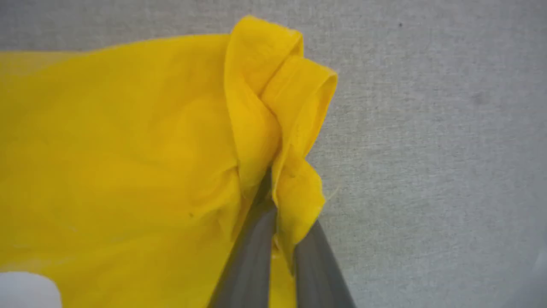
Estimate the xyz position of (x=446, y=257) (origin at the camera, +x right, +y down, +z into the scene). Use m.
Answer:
(0.108, 0.065, 0.128)

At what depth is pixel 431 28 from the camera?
10.7cm

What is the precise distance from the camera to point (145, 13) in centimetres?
8.9

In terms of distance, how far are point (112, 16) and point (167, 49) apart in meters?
0.027

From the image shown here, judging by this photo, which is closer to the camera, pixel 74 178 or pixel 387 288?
pixel 74 178

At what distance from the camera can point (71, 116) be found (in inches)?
3.56

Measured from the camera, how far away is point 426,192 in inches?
4.66

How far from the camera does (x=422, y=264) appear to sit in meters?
0.126

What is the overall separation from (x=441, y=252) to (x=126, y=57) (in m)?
0.199

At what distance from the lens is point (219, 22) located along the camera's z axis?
0.092 meters

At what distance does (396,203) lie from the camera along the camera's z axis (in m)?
0.117

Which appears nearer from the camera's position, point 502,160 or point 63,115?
point 63,115

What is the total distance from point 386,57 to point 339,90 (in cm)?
3.0

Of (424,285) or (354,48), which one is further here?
(424,285)

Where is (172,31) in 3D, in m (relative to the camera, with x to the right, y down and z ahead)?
(-0.044, -0.053, 0.090)

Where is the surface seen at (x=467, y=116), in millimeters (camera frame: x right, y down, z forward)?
(109, -21, 115)

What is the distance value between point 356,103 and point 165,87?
0.296 feet

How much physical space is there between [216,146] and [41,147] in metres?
0.081

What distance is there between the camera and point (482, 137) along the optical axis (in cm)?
11.9

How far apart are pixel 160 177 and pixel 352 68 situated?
105 mm

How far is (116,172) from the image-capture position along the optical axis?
3.74 inches
